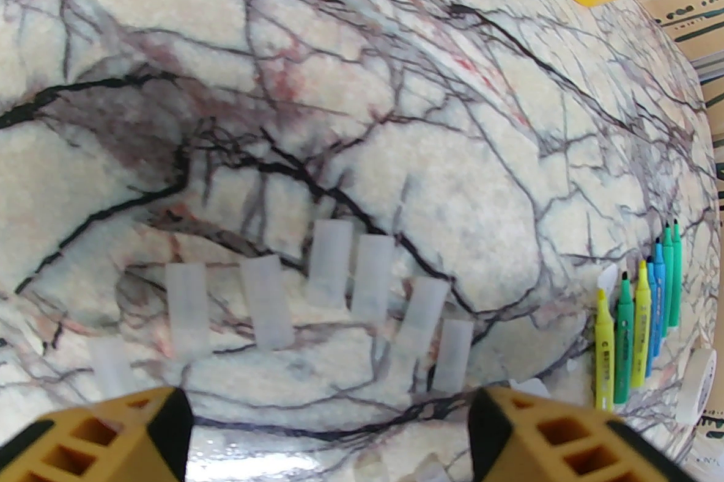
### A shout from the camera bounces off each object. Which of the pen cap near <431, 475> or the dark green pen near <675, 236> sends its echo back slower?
the dark green pen

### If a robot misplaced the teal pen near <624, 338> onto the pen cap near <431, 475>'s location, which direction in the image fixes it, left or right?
right

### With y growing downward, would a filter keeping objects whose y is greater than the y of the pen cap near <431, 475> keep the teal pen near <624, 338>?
no

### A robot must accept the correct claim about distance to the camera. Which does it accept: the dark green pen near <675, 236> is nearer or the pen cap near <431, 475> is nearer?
the pen cap is nearer

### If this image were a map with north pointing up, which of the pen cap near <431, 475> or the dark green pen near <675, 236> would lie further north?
the dark green pen

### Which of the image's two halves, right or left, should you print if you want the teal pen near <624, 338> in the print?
right

